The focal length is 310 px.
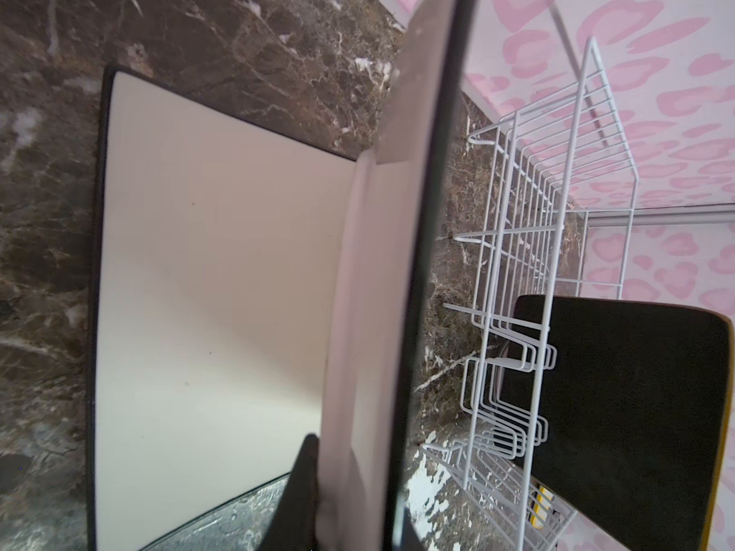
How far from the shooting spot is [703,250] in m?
0.755

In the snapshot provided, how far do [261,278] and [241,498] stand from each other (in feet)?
0.465

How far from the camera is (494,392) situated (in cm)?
44.3

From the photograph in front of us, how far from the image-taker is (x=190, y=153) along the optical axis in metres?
0.165

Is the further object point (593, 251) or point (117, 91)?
point (593, 251)

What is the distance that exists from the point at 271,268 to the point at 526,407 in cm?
37.4

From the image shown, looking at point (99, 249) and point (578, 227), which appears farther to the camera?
point (578, 227)

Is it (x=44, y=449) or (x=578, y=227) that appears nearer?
(x=44, y=449)

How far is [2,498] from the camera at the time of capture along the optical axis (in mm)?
121

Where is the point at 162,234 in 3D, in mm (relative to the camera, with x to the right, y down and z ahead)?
(-111, -21, 157)

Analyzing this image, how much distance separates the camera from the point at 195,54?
165mm

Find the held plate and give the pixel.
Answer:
(387,286)

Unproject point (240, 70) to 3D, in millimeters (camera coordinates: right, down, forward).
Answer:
(-79, -119, 184)

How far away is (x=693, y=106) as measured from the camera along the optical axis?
0.432 m

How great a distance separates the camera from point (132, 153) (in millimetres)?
146

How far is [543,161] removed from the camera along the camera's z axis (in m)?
0.569

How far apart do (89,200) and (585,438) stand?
1.510ft

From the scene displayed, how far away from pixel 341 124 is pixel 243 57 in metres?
0.082
